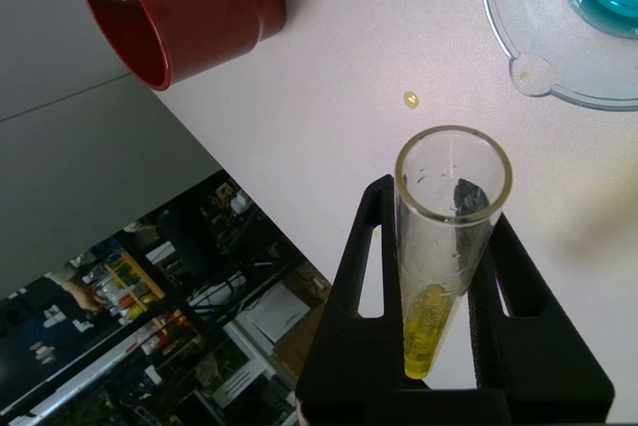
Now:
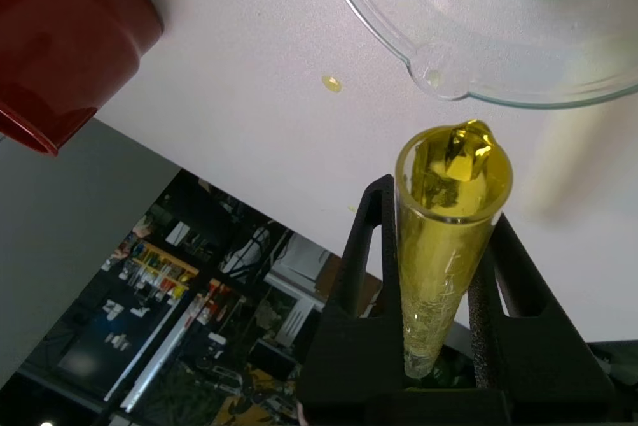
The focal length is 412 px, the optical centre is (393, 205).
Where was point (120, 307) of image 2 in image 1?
[62, 316]
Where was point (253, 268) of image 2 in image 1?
[219, 310]
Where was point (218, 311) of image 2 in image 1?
[167, 344]
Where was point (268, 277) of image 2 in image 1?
[228, 326]
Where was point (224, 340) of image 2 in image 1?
[159, 381]
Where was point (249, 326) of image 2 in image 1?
[186, 377]
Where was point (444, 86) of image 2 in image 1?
[532, 84]
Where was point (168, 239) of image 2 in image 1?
[148, 255]
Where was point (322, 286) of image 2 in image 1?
[281, 350]
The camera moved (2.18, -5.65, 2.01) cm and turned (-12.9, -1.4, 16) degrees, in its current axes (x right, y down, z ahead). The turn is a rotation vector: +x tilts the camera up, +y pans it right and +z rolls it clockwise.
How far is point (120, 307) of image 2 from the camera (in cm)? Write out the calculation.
Same point in image 1: (62, 316)
Lens distortion: small
Without the rotation = (62, 316) rotated by (12.9, 1.4, -16) degrees = (123, 299)
Parallax in y = 299 − 307 = -8 px, too small to triangulate
Depth ≈ 351.4 cm
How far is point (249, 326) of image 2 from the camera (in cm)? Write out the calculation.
Same point in image 1: (186, 377)
Lens distortion: small
Without the rotation = (186, 377) rotated by (12.9, 1.4, -16) degrees = (252, 319)
Parallax in y = 319 − 326 = -7 px, too small to triangulate
Depth ≈ 269.1 cm
